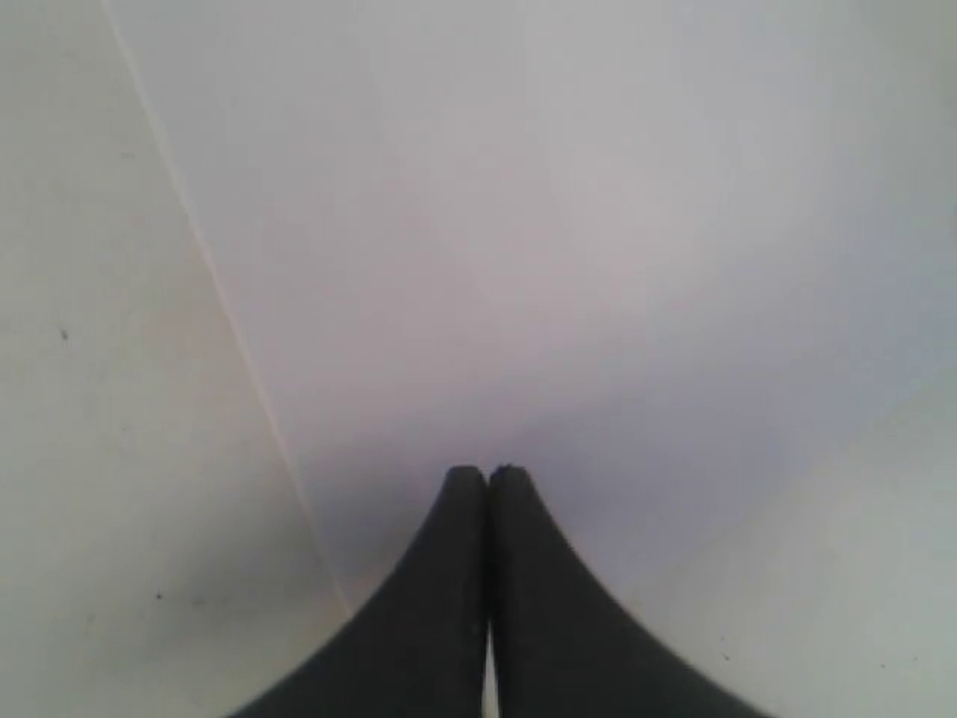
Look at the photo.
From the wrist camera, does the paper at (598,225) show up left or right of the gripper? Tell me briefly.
The paper at (598,225) is positioned to the gripper's right.
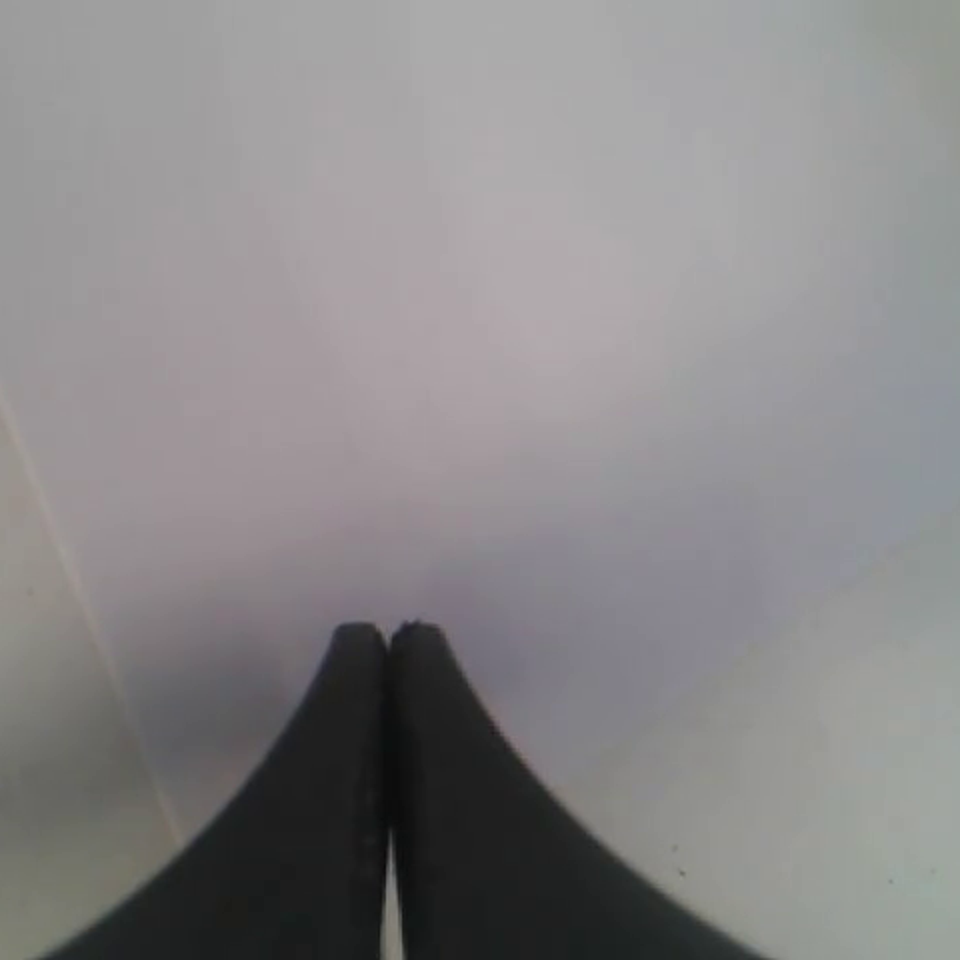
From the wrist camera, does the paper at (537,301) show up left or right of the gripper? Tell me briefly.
The paper at (537,301) is positioned to the gripper's right.
